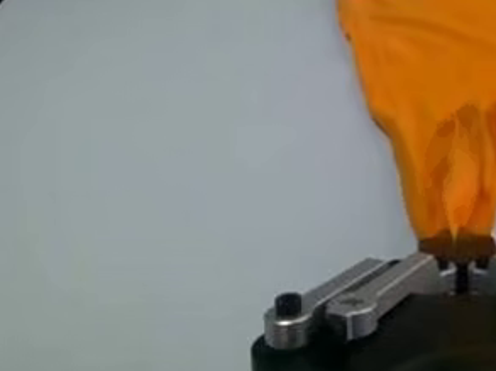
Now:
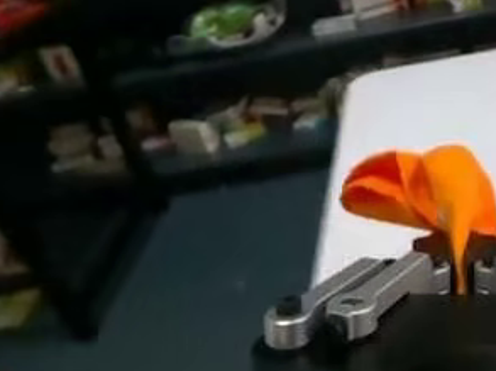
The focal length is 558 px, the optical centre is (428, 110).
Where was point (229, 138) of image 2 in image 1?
hidden
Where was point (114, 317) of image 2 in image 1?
out of view
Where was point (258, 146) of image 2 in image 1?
hidden
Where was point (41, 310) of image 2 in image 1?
out of view
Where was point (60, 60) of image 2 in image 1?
out of view
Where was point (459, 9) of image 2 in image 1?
out of view
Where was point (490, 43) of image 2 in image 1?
out of view
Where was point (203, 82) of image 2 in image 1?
out of view
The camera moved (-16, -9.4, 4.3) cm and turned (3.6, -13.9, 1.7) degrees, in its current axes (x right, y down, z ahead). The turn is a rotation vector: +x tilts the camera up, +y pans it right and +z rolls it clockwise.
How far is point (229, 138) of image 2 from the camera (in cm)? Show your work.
Match in image 1: hidden, so can't triangulate
Depth by eye ≈ 195.5 cm
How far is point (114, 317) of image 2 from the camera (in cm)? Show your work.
Match in image 1: out of view, so can't triangulate
Depth by eye ≈ 156.4 cm
